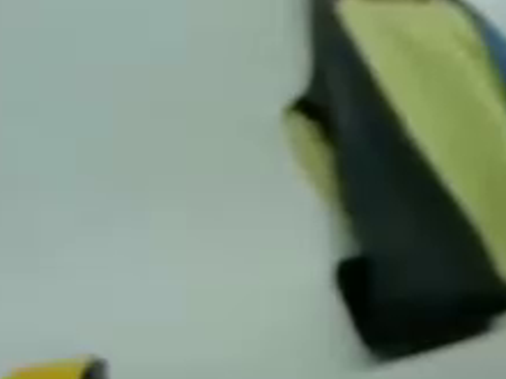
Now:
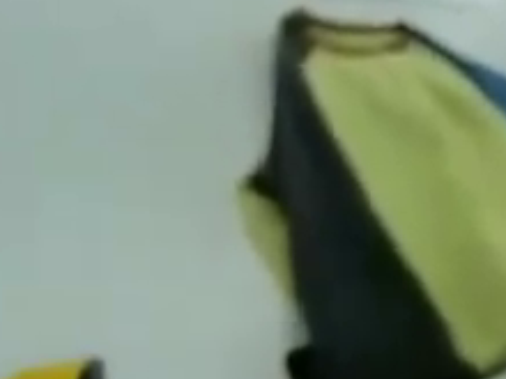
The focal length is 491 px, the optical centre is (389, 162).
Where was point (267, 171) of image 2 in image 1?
[311, 96]
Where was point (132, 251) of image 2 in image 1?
[176, 162]
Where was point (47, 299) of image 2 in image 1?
[85, 206]
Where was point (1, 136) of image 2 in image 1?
[38, 52]
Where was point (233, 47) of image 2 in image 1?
out of view
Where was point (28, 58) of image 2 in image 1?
out of view
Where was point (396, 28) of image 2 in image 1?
out of view
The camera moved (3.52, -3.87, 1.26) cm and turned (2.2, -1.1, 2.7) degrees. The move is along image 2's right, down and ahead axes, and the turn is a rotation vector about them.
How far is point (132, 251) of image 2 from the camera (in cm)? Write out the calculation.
Match in image 1: (176, 162)
Lens distortion: too large to triangulate
Depth by eye ≈ 27.3 cm
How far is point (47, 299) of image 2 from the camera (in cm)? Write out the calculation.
Match in image 1: (85, 206)
Lens distortion: too large to triangulate
Depth by eye ≈ 22.8 cm
